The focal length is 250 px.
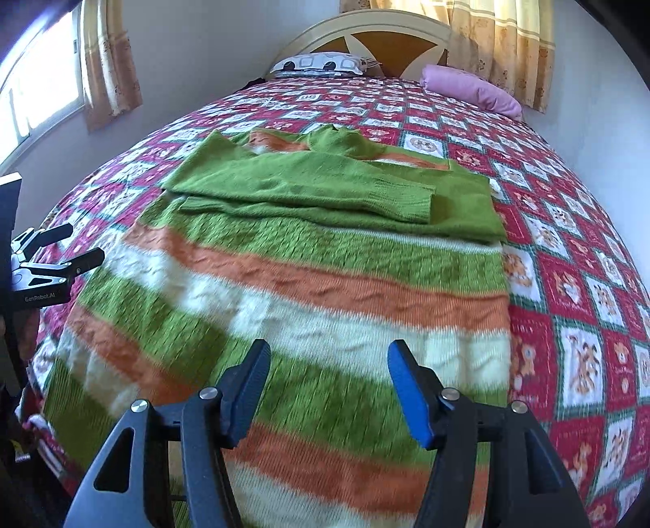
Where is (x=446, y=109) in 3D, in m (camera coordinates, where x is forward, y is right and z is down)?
(0.642, 0.412, -0.590)

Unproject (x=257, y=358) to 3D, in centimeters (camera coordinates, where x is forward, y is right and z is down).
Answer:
(9.7, -2.9, 3.3)

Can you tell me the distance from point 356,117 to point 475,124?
402 mm

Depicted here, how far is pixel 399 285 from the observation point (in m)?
0.17

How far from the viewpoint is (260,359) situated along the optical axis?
99 mm

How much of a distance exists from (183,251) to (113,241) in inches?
6.07

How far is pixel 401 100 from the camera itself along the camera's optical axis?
66.1 cm

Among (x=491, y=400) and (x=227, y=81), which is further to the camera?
(x=227, y=81)

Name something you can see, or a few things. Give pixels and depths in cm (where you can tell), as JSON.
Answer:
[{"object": "striped knitted sweater", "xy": [308, 293], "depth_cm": 17.3}, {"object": "pink pillow", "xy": [471, 89], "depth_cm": 77.8}, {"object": "green collar", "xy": [345, 140], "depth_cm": 31.4}, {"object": "bed", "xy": [576, 227]}, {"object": "patterned pillow", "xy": [320, 65], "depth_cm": 103.7}]

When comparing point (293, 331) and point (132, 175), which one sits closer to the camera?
point (293, 331)

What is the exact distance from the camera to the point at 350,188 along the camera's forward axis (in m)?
0.24

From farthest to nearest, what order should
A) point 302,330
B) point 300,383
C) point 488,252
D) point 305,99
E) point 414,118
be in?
1. point 305,99
2. point 414,118
3. point 488,252
4. point 302,330
5. point 300,383

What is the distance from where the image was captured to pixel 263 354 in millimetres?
103

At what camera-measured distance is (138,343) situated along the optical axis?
0.505ft

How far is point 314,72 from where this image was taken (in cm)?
107.3

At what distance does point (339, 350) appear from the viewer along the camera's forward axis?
147 mm

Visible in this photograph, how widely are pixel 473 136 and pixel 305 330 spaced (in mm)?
630

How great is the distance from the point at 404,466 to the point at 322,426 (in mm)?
52
